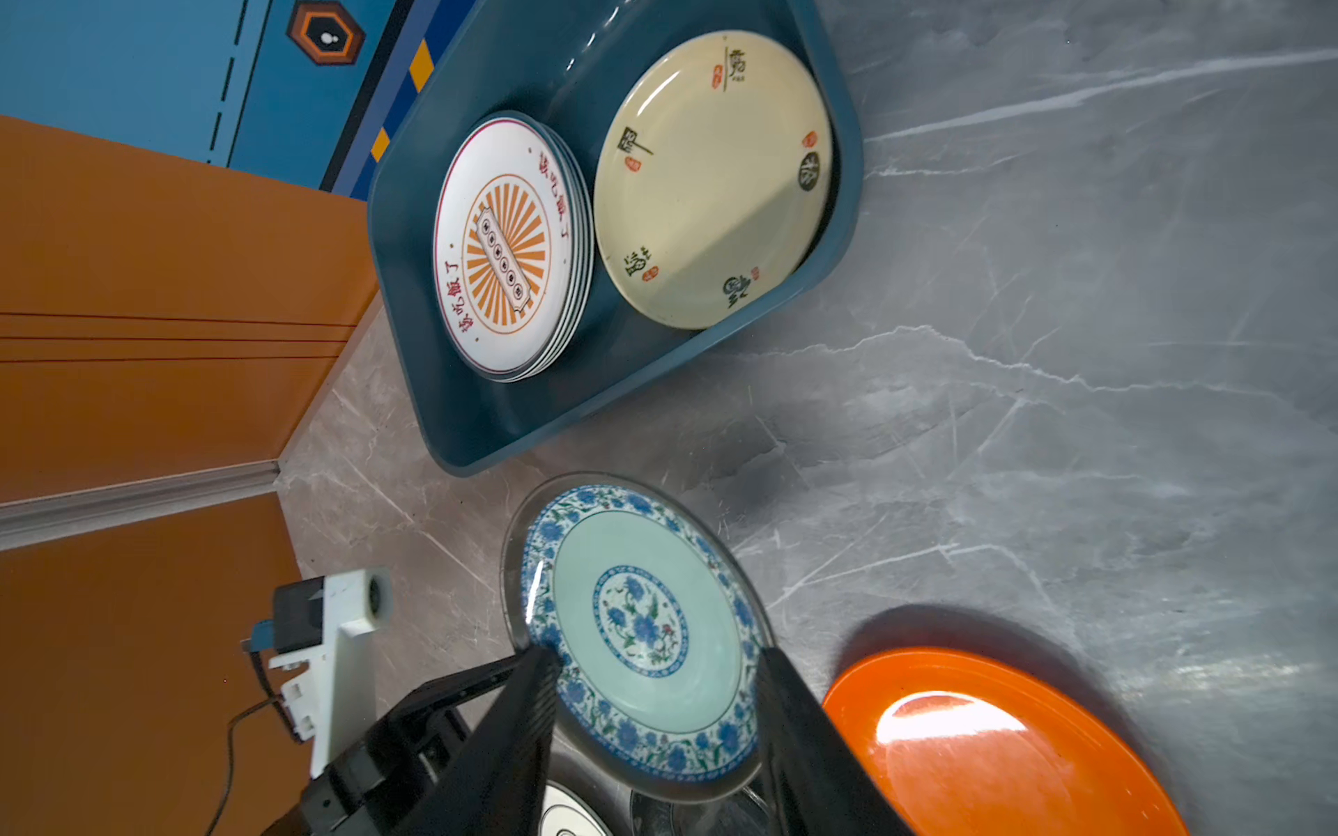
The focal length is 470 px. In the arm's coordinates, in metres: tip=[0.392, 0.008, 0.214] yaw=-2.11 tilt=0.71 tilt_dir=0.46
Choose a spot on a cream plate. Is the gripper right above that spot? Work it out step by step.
Cream plate: at (713, 175)
Where the gripper would land: (863, 469)
Gap right in the image ≈ -0.089 m
Gap up in the image ≈ 0.158 m
Image right, in the arm's axes = (cos(yaw), sin(yaw)) = (cos(-2.11), sin(-2.11)) = (-0.513, -0.858)
Image up, in the arm's axes = (-sin(yaw), cos(yaw)) = (0.858, -0.513)
Move = gap right × image right + gap up × image up = -0.089 × (-0.513, -0.858) + 0.158 × (0.858, -0.513) = (0.181, -0.005) m
New position = tip + move = (0.392, 0.008) + (0.181, -0.005) = (0.573, 0.003) m
Distance to move = √(0.181² + (-0.005)²) = 0.181 m
Lined up (within 0.02 m)? 0.181 ≥ 0.02, so no
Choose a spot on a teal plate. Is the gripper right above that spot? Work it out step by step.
Teal plate: at (624, 587)
Where the gripper would land: (863, 469)
Gap right in the image ≈ -0.076 m
Gap up in the image ≈ -0.040 m
Image right, in the arm's axes = (cos(yaw), sin(yaw)) = (cos(-2.11), sin(-2.11)) = (-0.513, -0.858)
Image up, in the arm's axes = (-sin(yaw), cos(yaw)) = (0.858, -0.513)
Move = gap right × image right + gap up × image up = -0.076 × (-0.513, -0.858) + (-0.040) × (0.858, -0.513) = (0.005, 0.086) m
New position = tip + move = (0.392, 0.008) + (0.005, 0.086) = (0.397, 0.094) m
Distance to move = √(0.005² + 0.086²) = 0.086 m
Lined up (within 0.02 m)? 0.086 ≥ 0.02, so no
